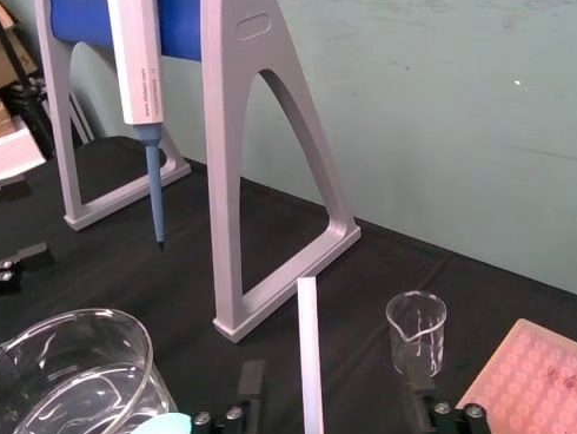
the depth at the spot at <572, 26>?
approx. 48.1 centimetres
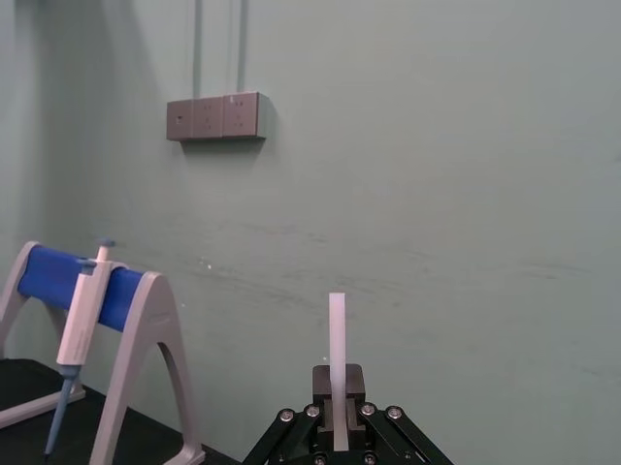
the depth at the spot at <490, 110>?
approx. 58.9 centimetres
